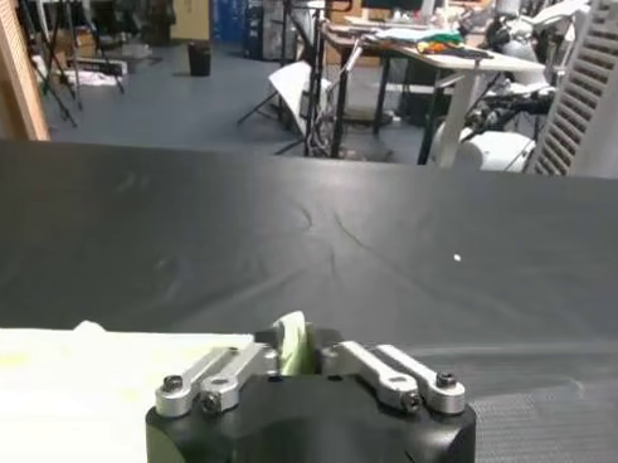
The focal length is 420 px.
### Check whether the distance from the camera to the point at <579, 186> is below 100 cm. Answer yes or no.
Yes.

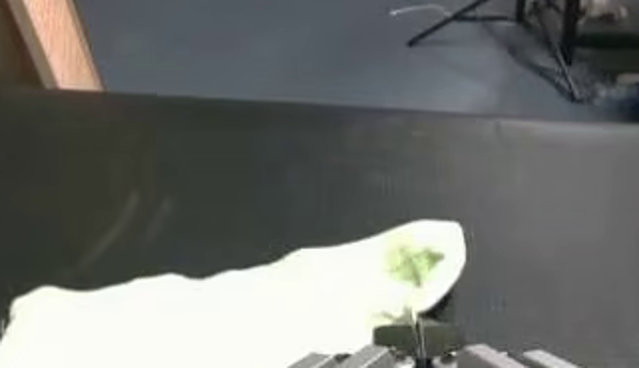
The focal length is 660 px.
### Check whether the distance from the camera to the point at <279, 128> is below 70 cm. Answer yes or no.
Yes.

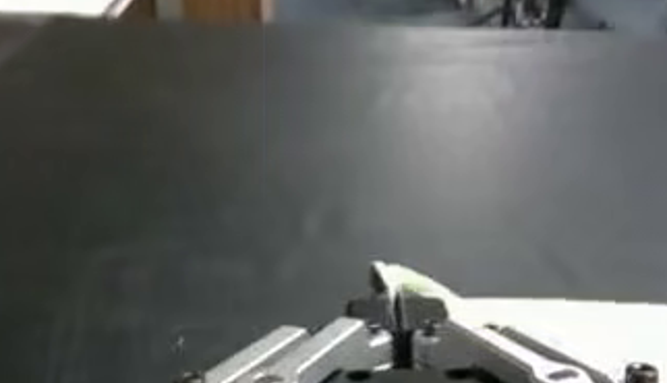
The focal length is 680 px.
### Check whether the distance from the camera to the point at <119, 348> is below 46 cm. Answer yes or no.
Yes.

